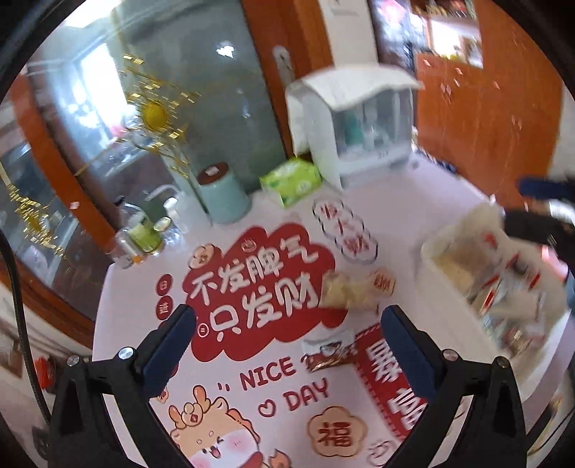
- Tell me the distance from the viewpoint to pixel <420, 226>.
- ~40.1 cm
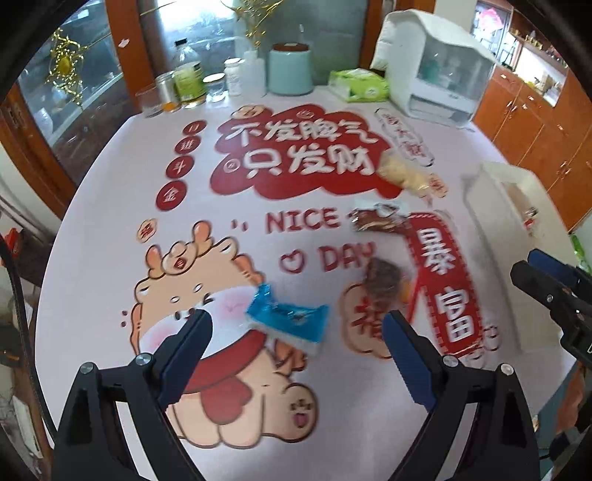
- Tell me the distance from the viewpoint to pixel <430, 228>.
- ~27.2 cm
